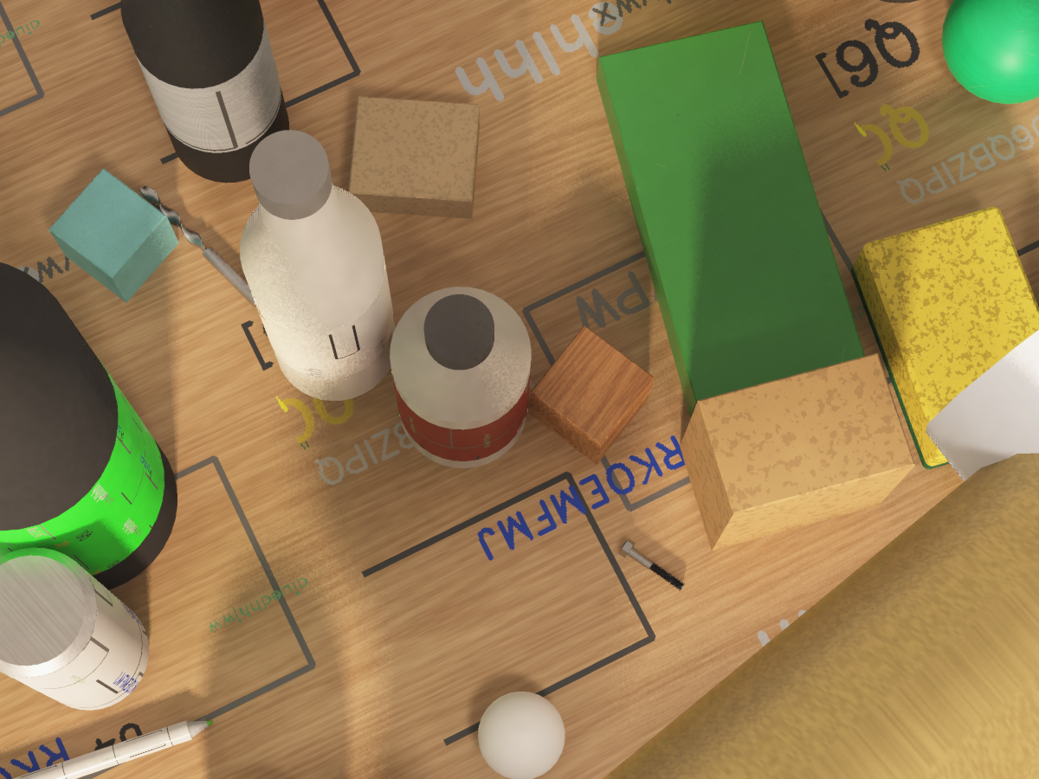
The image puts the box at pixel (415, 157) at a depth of 96.3 centimeters.
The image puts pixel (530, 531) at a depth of 94.1 centimeters.
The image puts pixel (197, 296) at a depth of 97.0 centimeters.
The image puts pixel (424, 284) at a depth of 97.3 centimeters.
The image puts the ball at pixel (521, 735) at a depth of 87.6 centimeters.
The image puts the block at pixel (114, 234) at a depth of 93.5 centimeters.
